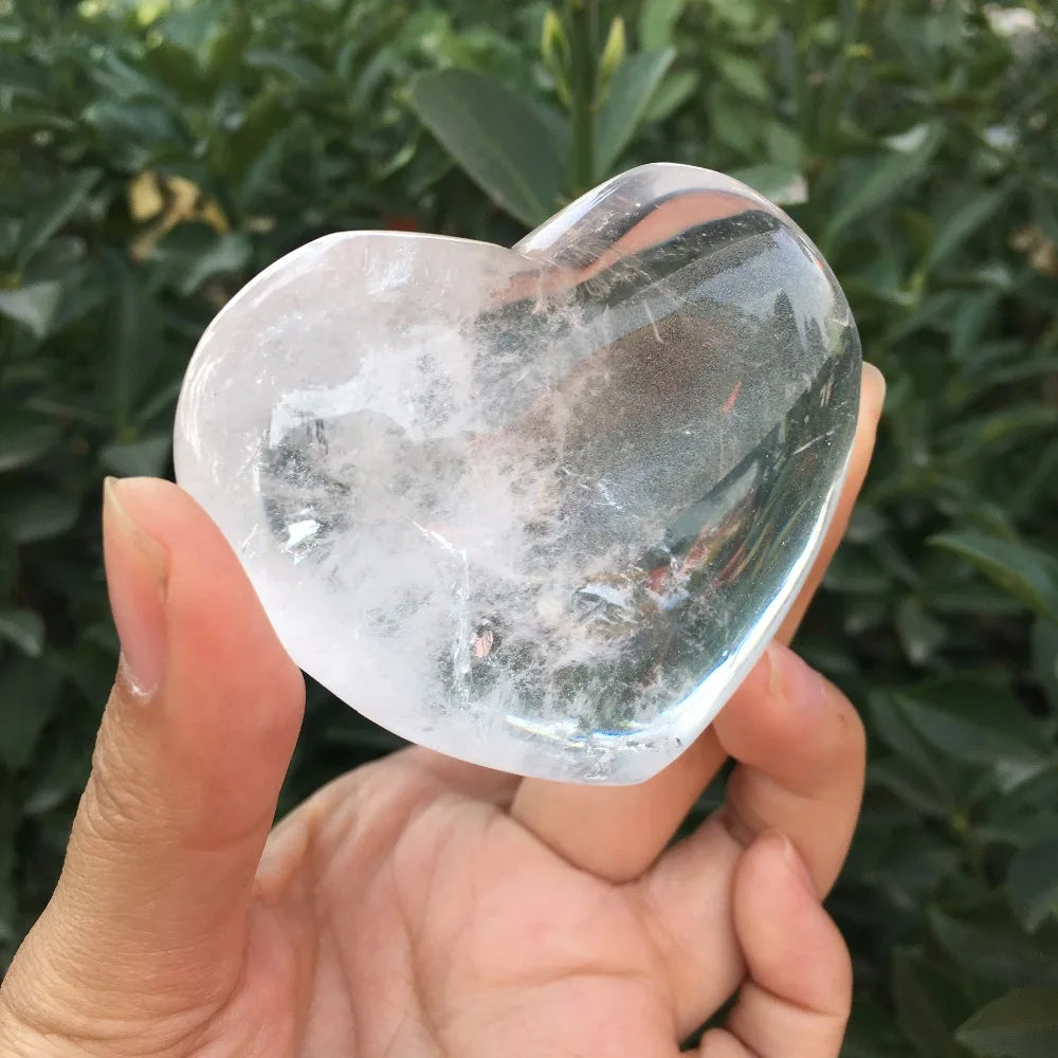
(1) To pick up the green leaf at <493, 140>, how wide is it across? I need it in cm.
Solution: About 1.7 centimetres.
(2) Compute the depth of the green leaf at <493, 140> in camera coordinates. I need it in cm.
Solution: About 27.9 centimetres.
